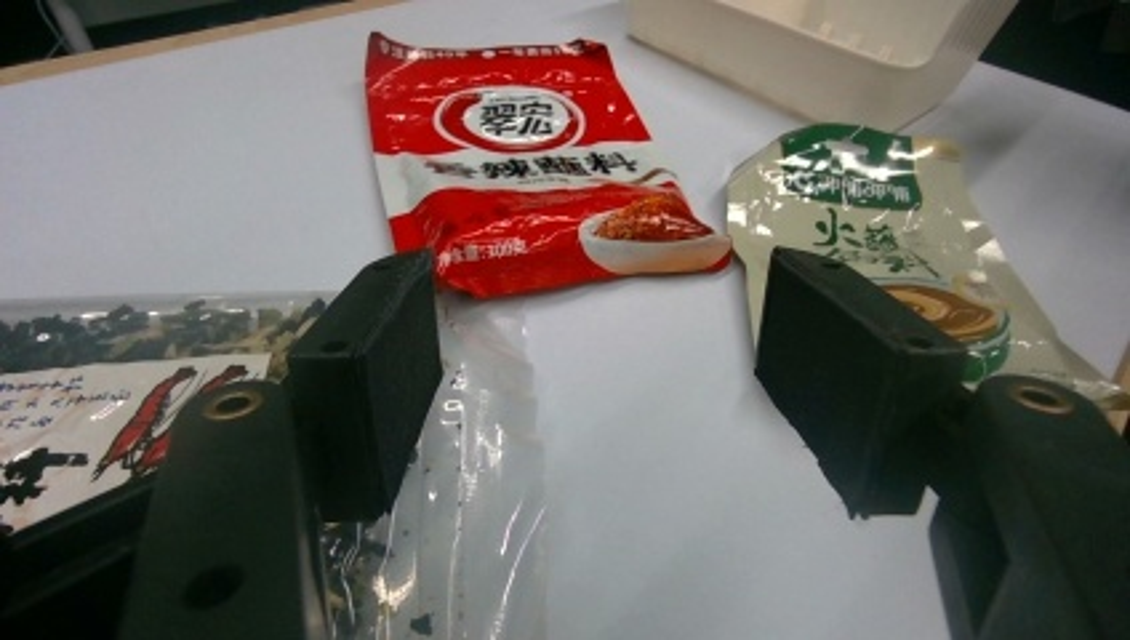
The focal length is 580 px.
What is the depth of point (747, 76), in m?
0.381
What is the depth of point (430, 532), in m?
0.156
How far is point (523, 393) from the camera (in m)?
0.206
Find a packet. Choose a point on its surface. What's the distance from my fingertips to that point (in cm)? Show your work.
Where the fingertips would meet: pixel (590, 295), depth ≈ 10.8 cm
Packet: pixel (531, 188), depth ≈ 27.7 cm
Ahead = object depth - fingertip depth = 27.7 - 10.8 = 16.9 cm
Right of the fingertips ≈ -2.1 cm
Down from the fingertips ≈ -5.9 cm
Total distance = sqrt(ahead^2 + right^2 + down^2) = sqrt(16.9^2 + (-2.1)^2 + (-5.9)^2) = 18.0 cm
